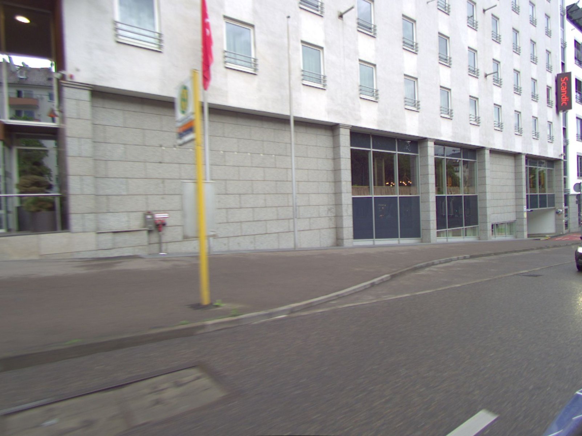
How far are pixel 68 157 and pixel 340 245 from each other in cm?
990

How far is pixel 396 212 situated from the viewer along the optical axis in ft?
58.5

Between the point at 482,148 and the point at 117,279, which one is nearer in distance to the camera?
the point at 117,279

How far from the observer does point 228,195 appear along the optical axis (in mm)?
12261

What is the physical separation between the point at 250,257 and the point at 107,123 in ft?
17.5

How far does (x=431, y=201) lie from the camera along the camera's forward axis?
1865cm

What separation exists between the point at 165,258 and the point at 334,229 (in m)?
7.84

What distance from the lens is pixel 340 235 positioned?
15121 millimetres

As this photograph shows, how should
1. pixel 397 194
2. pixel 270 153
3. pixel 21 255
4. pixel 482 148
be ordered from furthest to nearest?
pixel 482 148 → pixel 397 194 → pixel 270 153 → pixel 21 255

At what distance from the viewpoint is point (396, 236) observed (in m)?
17.8

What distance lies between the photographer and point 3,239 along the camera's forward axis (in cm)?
839

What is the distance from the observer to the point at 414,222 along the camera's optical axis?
1857cm

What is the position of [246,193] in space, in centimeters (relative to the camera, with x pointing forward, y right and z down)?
(1271, -154, -82)

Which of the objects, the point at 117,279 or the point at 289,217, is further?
the point at 289,217

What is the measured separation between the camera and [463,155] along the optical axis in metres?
21.5

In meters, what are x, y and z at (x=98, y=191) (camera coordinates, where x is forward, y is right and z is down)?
(9.96, -5.25, -0.69)

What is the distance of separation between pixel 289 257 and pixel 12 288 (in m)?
6.29

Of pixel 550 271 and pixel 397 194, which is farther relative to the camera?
pixel 397 194

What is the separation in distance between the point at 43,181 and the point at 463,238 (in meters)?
20.8

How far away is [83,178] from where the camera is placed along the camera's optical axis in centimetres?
934

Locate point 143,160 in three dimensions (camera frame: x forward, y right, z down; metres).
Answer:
(10.66, -4.32, -1.63)

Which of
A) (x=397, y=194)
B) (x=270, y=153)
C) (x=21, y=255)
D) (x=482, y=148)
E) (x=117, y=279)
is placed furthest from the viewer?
(x=482, y=148)

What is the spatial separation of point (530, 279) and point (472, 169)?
52.3 feet
